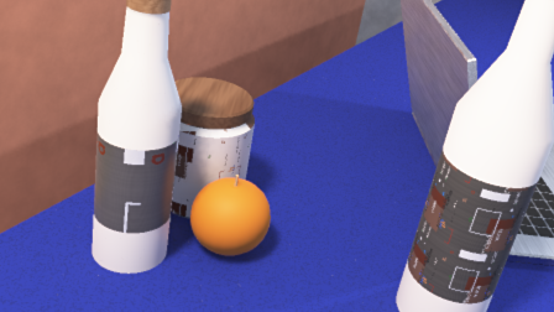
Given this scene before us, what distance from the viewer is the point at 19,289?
20.19 inches

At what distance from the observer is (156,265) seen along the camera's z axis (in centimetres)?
55.7

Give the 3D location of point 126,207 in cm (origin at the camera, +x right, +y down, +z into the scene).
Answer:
(-11.3, 3.9, 51.2)

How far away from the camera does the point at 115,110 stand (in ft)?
1.567

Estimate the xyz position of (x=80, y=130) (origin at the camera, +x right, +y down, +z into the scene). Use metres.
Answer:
(-0.331, -0.044, 1.149)

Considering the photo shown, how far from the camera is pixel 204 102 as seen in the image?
0.585 meters

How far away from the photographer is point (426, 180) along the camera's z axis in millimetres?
756

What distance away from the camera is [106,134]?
489mm

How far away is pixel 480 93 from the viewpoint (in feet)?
1.483

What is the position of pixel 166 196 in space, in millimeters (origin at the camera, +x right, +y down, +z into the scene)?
(-86, 31, 527)

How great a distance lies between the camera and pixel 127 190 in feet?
1.656

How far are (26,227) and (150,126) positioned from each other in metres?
0.172

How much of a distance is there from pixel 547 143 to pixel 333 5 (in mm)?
1504

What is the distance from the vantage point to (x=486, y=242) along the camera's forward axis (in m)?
0.478
